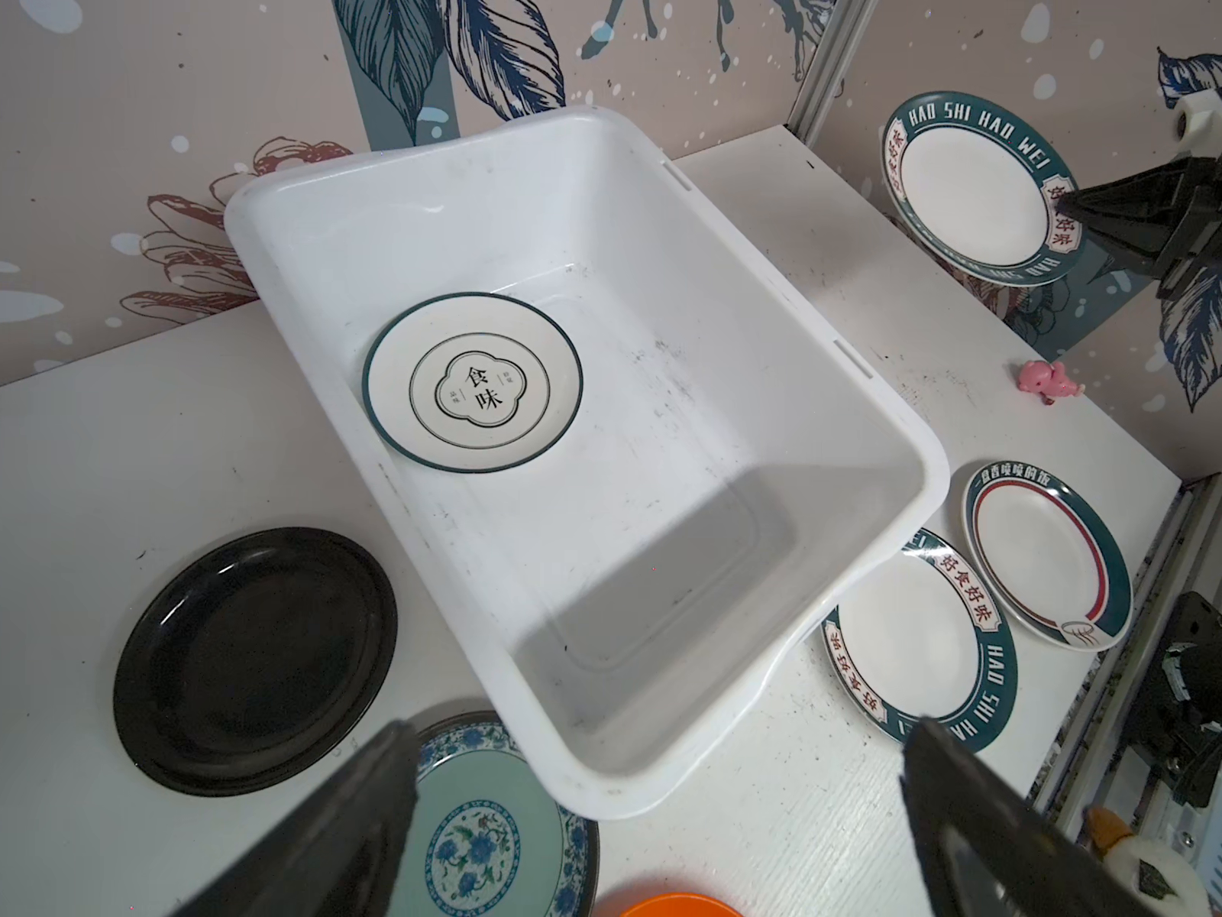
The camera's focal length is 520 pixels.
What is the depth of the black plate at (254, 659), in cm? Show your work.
Real span ≈ 14.6 cm
Opposite edges: (179, 574), (329, 749)
Apparent span = √((329 − 179)² + (749 − 574)²) = 230 px
Distance from the camera = focal length × real span / apparent span = 520 × 14.6 / 230 = 33.0 cm
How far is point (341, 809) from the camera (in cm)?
7.2
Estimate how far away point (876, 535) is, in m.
0.318
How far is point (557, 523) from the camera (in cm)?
42.0
